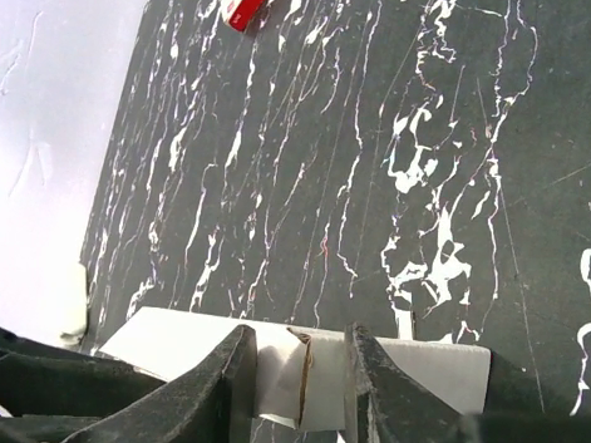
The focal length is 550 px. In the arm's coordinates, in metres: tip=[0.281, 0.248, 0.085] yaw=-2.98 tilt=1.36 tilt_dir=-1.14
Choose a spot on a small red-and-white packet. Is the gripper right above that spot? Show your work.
Small red-and-white packet: at (251, 0)
Spot straight below the gripper: (311, 339)
Error right in the picture: about -0.160 m
Error up in the picture: about 0.304 m
Picture right, in the arm's axes = (cos(yaw), sin(yaw)) = (cos(-2.98), sin(-2.98)) = (-0.987, -0.161)
Picture up, in the arm's axes = (-sin(yaw), cos(yaw)) = (0.161, -0.987)
Move = error right * picture right + error up * picture up = -0.160 * (-0.987, -0.161) + 0.304 * (0.161, -0.987) = (0.207, -0.274) m
Goal = tip + move = (0.281, 0.248) + (0.207, -0.274) = (0.488, -0.026) m
Distance to move = sqrt(0.207^2 + (-0.274)^2) = 0.343 m
Lined up (within 0.02 m)? 0.343 >= 0.02, so no
